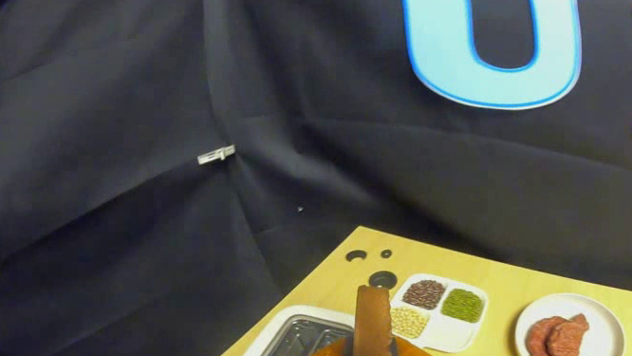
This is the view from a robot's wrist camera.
Question: Do you have the white plate in sight?
Answer: yes

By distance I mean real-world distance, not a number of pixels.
Question: Between pixel [583, 57] and pixel [451, 257], what's the distance? No need to be exact.
Answer: 0.51 m

